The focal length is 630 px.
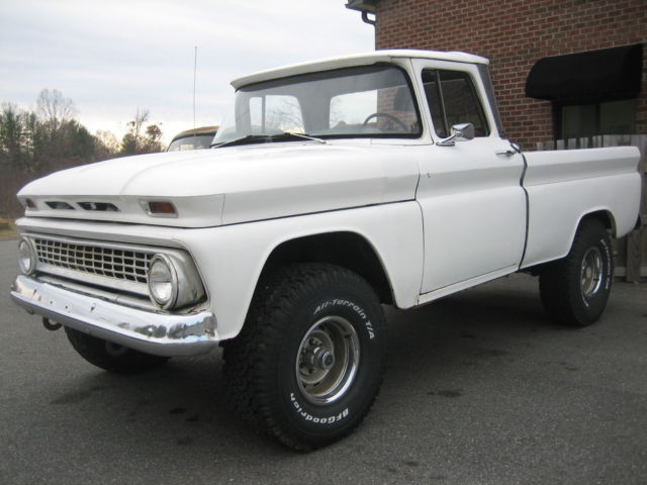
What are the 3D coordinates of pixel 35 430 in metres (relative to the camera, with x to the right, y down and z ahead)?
(-1.47, 0.97, 3.23)

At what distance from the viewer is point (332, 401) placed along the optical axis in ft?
9.72

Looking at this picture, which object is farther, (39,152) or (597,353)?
(39,152)

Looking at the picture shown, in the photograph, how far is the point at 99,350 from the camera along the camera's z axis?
3814 mm

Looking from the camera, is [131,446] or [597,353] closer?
[131,446]

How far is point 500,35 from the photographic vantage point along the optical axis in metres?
8.82

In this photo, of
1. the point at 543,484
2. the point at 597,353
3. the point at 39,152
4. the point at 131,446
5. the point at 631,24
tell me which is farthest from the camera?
the point at 39,152

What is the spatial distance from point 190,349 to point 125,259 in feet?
1.92

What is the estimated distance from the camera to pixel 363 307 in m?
3.02

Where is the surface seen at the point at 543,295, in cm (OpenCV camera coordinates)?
(169, 41, 484)

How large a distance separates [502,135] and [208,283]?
2682mm

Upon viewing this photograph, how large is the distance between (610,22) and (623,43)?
333mm

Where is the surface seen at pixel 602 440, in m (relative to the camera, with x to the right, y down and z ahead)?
(1.30, 0.92, 2.94)

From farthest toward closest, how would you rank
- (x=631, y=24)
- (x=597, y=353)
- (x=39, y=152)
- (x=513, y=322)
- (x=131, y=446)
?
(x=39, y=152) → (x=631, y=24) → (x=513, y=322) → (x=597, y=353) → (x=131, y=446)

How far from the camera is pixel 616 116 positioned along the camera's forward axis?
26.8ft

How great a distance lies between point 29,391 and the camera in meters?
3.80

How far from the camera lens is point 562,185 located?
4430 mm

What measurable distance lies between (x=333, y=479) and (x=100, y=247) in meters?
1.44

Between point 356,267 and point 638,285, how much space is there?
453cm

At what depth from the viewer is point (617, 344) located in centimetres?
450

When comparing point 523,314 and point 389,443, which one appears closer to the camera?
point 389,443

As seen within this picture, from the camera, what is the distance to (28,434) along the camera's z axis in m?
3.19

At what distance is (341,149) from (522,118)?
628 cm
